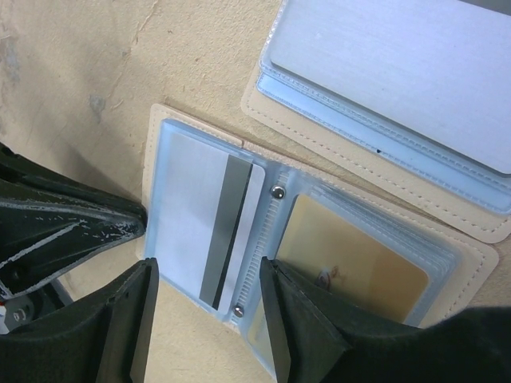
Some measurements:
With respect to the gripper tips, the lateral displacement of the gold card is 4.9 cm to the right.
